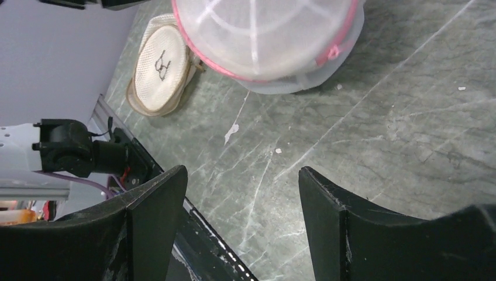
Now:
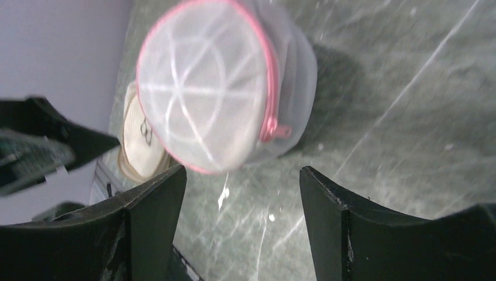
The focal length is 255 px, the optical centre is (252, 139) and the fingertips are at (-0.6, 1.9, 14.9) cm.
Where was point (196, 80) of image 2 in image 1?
out of view
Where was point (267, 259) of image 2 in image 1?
[267, 188]
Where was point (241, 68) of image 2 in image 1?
out of view
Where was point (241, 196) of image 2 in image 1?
[250, 131]
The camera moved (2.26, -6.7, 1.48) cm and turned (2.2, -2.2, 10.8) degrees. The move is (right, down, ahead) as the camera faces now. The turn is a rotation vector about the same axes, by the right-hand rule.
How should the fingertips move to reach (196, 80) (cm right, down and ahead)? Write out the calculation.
Match in image 1: out of view, so can't triangulate
Estimated depth: about 19.9 cm
Right of the camera = (x - centre x) * depth / focal length = (196 - 252) * 19.9 / 255 = -4.4 cm
Down from the camera = (y - centre y) * depth / focal length = (80 - 139) * 19.9 / 255 = -4.6 cm
Offset = (right, down, depth) - fingertips = (-4.4, -4.6, 19.9) - (-0.6, 1.9, 14.9) = (-3.8, -6.5, 5.0) cm
Between the fingers? no
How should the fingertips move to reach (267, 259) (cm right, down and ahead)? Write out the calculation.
Match in image 1: (267, 188)
Lens distortion: small
With the camera's turn undone = (267, 188) rotated by (-2.2, 2.2, -10.8) degrees = (287, 194)
Disparity in y = 194 - 259 = -65 px
Pixels from centre = 194 - 139 = 55 px
Depth = (focal length * move down - pixels from centre * move ahead) / disparity = (255 * (-6.7) - 55 * 1.48) / (-65) = (-1708.5 - 81.4) / (-65) = -1789.9 / (-65) = 27.5 cm
Right of the camera = (x - centre x) * depth / focal length = (267 - 252) * 27.5 / 255 = 1.6 cm
Down from the camera = (y - centre y) * depth / focal length = (259 - 139) * 27.5 / 255 = 12.9 cm
Offset = (right, down, depth) - fingertips = (1.6, 12.9, 27.5) - (-0.6, 1.9, 14.9) = (2.2, 11.0, 12.6) cm
Between the fingers? no
